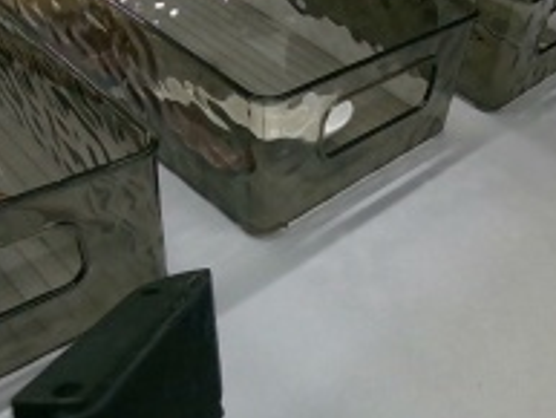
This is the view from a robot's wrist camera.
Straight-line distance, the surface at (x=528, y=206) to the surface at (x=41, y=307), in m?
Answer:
0.240 m
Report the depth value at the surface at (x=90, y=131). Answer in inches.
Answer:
10.8 in
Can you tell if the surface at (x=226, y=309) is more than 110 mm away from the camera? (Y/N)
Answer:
Y
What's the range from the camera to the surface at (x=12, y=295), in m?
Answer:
0.268 m
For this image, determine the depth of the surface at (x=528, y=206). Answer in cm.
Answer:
32.8 cm
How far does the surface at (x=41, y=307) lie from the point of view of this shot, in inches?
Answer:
9.2 in
